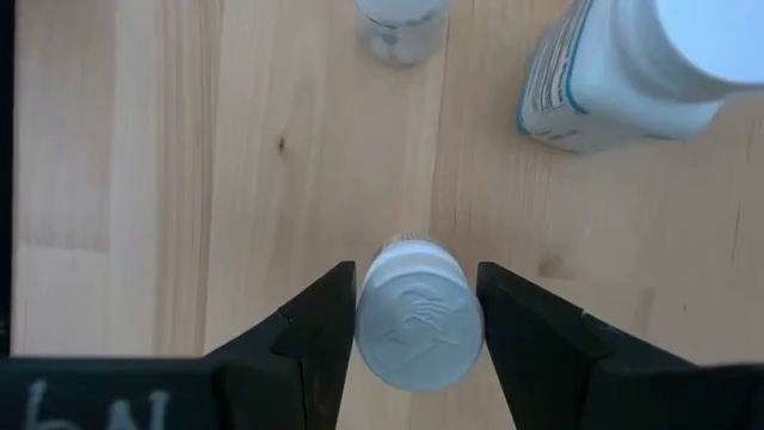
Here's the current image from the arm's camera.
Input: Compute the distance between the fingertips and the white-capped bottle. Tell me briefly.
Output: Distance from the fingertips to the white-capped bottle: 1.8 centimetres.
